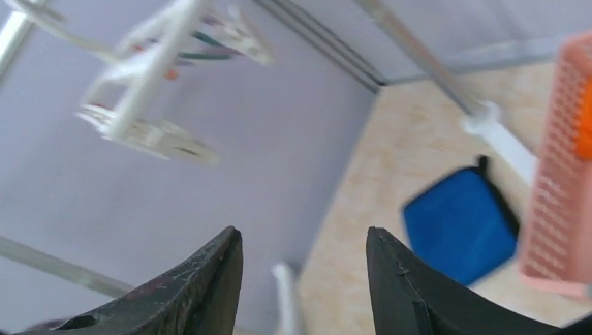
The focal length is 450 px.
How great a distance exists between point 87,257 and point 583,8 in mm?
774

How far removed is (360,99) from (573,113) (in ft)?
1.643

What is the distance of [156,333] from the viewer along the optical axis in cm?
6.8

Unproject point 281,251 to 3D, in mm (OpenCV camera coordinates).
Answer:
(-27, 163, 863)

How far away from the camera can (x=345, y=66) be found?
2.968 feet

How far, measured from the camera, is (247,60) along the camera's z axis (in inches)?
31.93

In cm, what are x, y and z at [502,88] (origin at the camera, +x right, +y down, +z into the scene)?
(30.7, -11.7, 64.8)

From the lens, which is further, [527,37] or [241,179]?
[241,179]

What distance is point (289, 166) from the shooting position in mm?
864

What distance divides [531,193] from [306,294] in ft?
1.513

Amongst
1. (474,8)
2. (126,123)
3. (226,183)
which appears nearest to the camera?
(126,123)

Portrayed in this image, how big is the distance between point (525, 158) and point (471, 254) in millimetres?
136

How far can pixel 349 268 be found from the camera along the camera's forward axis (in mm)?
731

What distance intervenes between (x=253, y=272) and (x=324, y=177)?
0.233 meters

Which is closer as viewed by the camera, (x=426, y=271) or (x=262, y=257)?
(x=426, y=271)

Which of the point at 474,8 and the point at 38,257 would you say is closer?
the point at 38,257

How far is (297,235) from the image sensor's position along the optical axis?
879 millimetres

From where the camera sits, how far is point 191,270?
103 mm

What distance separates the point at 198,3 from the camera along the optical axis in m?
0.315

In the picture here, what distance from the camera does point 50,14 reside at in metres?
0.412

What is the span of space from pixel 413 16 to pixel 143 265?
59.4cm

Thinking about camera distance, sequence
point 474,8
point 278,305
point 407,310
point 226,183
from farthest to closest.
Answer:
point 278,305 → point 226,183 → point 474,8 → point 407,310

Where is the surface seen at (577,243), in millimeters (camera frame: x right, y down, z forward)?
(298, 81, 454)
